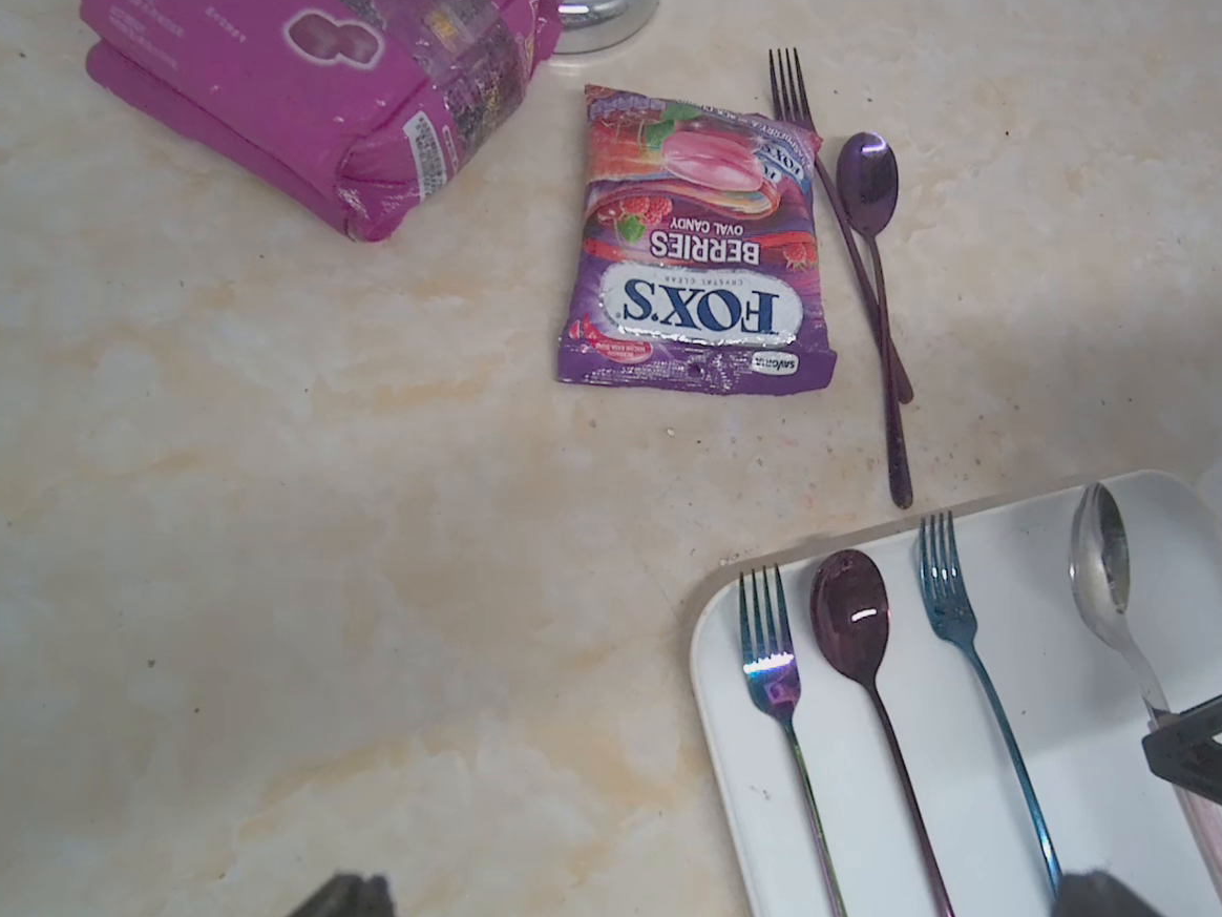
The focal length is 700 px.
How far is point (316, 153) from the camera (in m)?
0.269
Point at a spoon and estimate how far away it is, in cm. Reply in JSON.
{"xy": [847, 594], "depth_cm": 30.0}
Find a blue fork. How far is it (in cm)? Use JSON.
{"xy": [952, 620], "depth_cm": 32.5}
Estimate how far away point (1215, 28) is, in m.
0.569
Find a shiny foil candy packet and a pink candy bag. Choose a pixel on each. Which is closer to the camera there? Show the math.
Shiny foil candy packet: pixel (700, 295), depth ~ 32.4 cm
Pink candy bag: pixel (322, 16), depth ~ 27.6 cm
Depths: 27.6 < 32.4
Closer: pink candy bag
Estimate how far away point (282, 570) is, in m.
0.266
